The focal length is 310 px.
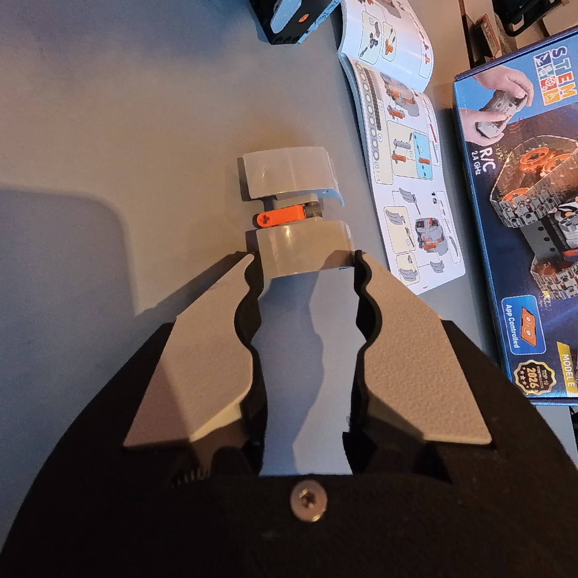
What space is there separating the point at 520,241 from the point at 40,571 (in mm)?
343

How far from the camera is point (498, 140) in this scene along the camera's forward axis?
27.6 centimetres

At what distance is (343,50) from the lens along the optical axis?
22.0 cm

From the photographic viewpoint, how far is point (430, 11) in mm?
342

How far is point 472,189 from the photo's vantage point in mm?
290

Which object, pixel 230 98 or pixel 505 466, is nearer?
pixel 505 466

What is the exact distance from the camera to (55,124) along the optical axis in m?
0.116

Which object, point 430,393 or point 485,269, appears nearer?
point 430,393

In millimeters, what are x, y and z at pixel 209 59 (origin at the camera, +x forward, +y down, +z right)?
(156, -114, -38)

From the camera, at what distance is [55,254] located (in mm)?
111

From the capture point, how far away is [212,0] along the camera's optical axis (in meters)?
0.163

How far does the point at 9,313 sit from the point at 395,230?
0.217 m

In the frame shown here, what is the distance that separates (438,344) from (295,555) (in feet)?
0.193

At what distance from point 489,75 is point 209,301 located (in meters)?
0.348

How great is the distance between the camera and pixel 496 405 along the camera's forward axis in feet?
0.217

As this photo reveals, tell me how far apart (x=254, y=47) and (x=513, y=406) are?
20.8cm

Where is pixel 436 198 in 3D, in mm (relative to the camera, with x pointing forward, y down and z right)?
(281, -86, 140)

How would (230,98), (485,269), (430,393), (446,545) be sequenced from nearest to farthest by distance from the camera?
(446,545) → (430,393) → (230,98) → (485,269)

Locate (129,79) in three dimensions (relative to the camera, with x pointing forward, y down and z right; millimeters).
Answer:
(133, -86, -64)

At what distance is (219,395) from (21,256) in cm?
8.3

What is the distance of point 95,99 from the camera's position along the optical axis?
124mm

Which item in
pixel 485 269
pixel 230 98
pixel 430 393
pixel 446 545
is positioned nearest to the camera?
pixel 446 545
